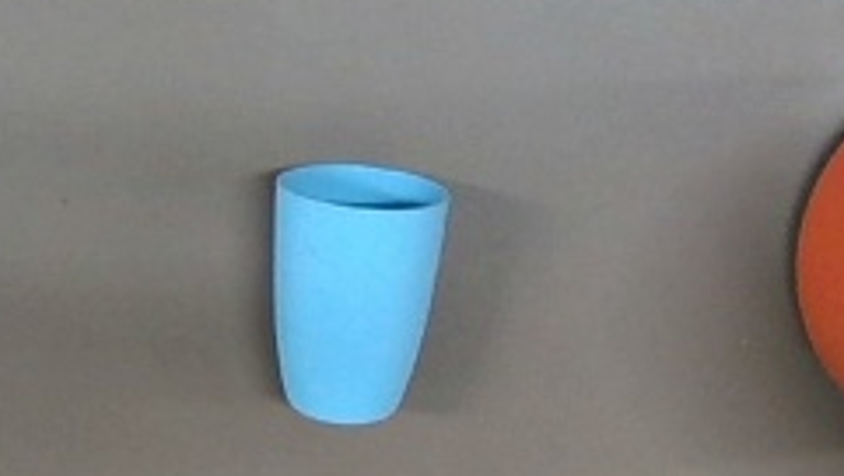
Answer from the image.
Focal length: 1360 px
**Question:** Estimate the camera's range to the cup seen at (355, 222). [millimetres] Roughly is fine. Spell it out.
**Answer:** Five hundred eighty-one millimetres

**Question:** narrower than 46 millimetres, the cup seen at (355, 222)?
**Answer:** No

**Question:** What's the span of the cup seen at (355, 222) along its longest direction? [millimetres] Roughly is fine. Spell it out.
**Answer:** One hundred nineteen millimetres

